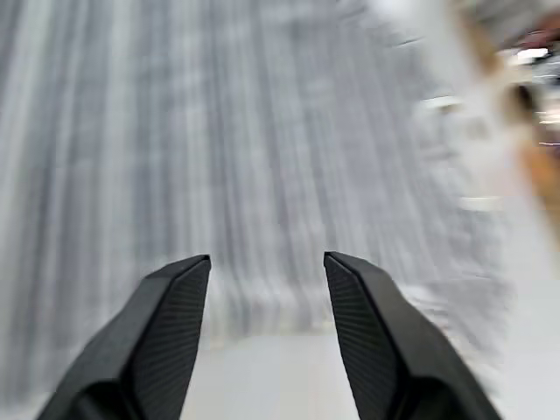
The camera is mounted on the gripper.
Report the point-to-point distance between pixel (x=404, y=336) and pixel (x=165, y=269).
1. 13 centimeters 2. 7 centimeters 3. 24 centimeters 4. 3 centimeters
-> 2
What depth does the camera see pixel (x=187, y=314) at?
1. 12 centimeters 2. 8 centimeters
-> 2
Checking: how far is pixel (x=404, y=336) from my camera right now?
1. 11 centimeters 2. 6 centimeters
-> 2
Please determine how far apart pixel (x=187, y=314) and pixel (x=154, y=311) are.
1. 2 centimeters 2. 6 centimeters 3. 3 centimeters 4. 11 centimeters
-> 1
